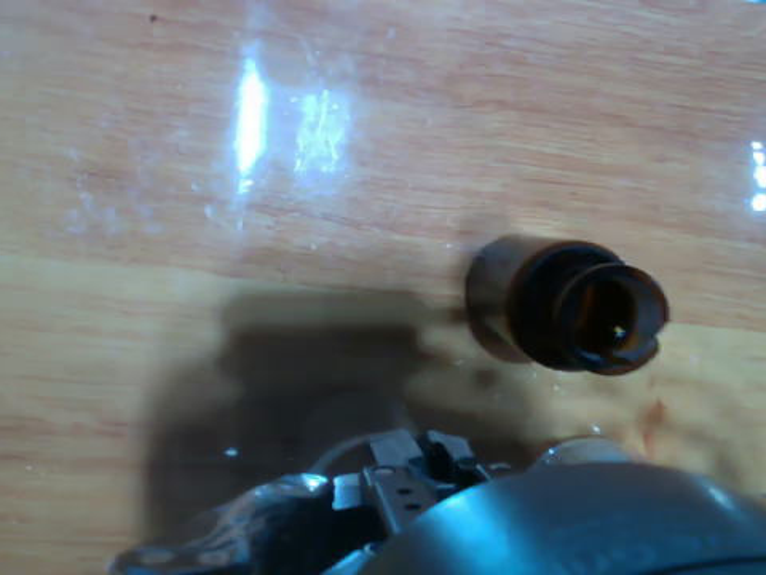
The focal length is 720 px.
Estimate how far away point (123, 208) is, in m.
0.336
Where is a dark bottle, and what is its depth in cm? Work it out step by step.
Location: (570, 304)
Edges: (559, 370), (573, 241)
Size in pixels = sqrt((573 - 559)^2 + (370 - 241)^2) = 130 px
True size ≈ 5.2 cm
Distance from the camera = focal length * true size / size in pixels = 720 * 5.2 / 130 = 28.8 cm
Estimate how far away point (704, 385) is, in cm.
35.8
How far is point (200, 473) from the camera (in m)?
0.349
